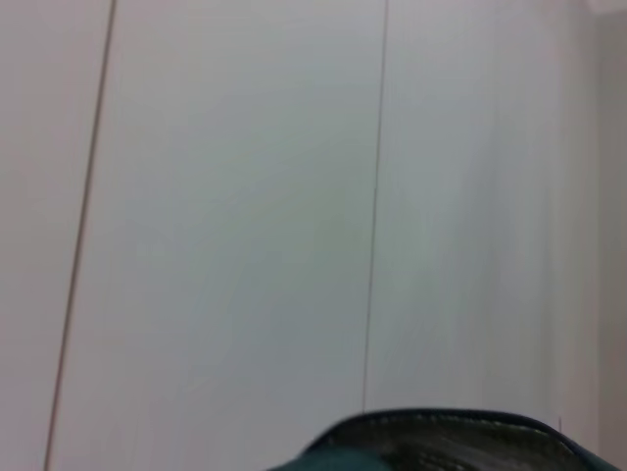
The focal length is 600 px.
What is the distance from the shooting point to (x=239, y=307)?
0.518 meters

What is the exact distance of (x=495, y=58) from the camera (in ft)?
3.228

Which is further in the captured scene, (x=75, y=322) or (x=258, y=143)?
(x=258, y=143)

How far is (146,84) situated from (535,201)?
83.7cm

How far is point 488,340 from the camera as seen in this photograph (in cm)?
90.8

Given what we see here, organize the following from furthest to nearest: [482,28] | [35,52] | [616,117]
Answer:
[616,117]
[482,28]
[35,52]

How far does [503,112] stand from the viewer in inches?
39.24

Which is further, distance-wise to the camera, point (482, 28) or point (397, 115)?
point (482, 28)

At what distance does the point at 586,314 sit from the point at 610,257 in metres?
0.213

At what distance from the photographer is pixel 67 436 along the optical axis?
15.59 inches

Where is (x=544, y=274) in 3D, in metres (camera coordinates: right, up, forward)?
(0.438, -0.066, 1.110)

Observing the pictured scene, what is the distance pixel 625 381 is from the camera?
4.533ft

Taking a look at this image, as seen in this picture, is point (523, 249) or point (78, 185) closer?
point (78, 185)

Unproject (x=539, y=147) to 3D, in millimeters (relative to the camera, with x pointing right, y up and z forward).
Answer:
(436, 170, 1128)

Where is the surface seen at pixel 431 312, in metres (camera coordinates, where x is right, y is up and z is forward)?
(0.162, -0.097, 0.779)

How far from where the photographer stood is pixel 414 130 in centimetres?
76.6

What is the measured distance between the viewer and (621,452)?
1362 mm

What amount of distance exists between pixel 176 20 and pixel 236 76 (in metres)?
0.071

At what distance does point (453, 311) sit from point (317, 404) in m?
0.305

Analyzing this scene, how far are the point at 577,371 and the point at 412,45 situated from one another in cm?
82.1

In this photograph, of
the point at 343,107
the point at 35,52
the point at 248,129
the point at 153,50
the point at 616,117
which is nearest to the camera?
the point at 35,52

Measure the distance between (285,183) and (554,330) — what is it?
0.787m

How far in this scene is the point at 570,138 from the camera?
50.64 inches
